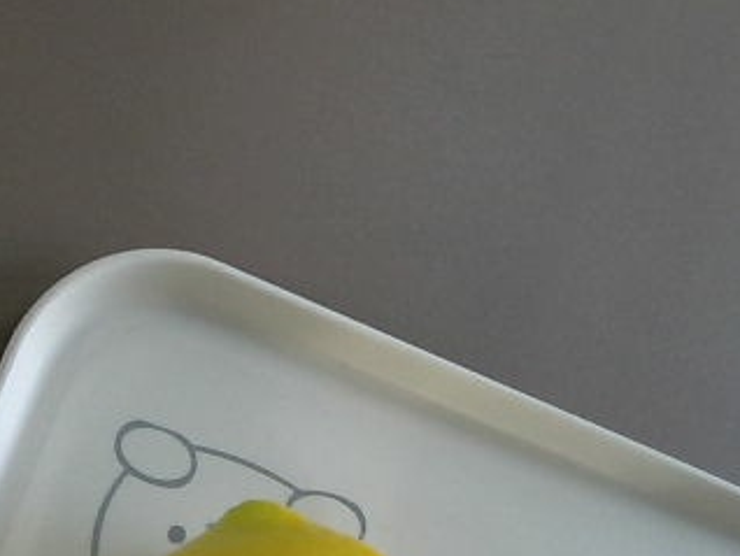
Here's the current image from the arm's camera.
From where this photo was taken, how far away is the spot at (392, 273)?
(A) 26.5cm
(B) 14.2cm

A

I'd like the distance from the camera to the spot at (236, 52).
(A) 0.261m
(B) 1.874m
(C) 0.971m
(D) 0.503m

A

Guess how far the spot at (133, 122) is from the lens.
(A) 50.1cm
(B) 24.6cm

B

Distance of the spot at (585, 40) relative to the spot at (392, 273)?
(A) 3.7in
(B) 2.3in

A

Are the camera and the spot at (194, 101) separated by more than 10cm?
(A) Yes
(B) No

A

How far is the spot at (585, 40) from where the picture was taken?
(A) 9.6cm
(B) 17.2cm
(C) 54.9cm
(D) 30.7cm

D

